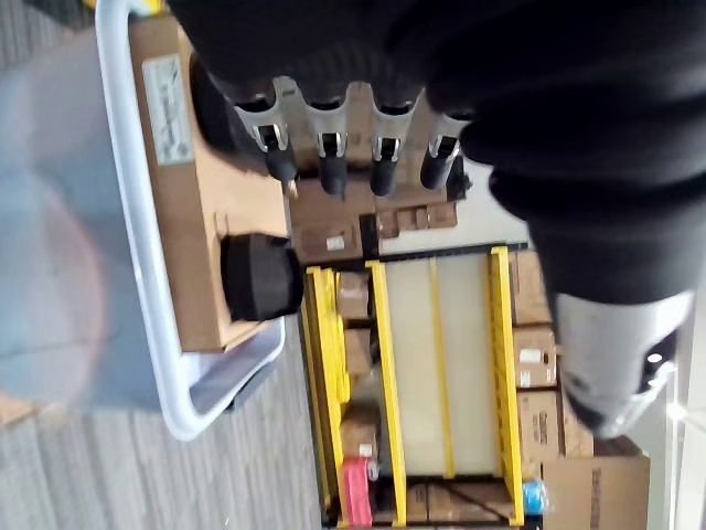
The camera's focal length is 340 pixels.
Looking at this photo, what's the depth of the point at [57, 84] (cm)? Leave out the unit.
39.5
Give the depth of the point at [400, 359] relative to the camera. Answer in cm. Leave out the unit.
232.0
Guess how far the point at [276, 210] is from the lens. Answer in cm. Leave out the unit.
60.2
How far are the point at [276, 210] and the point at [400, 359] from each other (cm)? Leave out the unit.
188.4
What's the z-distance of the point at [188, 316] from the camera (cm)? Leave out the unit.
40.4
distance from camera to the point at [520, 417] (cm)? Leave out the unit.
204.4
